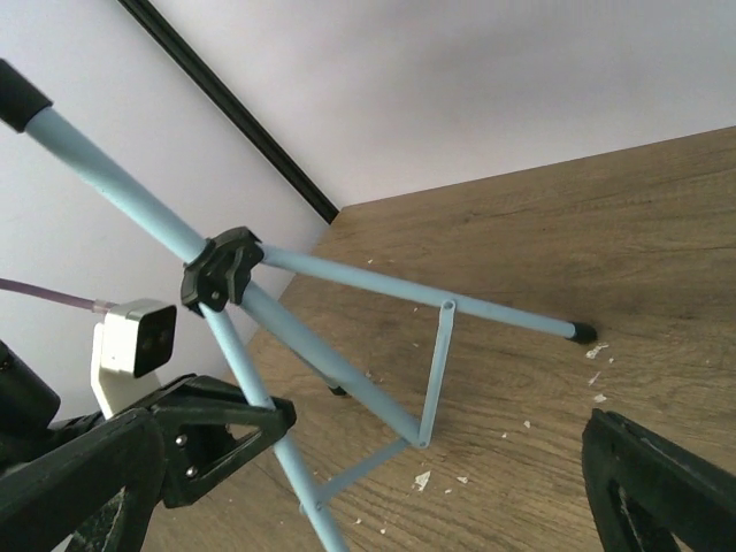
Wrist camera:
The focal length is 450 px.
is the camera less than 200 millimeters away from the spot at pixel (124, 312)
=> no
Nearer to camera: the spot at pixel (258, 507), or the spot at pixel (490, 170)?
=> The spot at pixel (258, 507), by the look of it.
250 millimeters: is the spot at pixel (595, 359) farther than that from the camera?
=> yes
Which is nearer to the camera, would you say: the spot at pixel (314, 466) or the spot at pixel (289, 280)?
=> The nearer one is the spot at pixel (314, 466).
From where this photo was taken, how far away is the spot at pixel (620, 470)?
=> Depth: 81 millimeters.
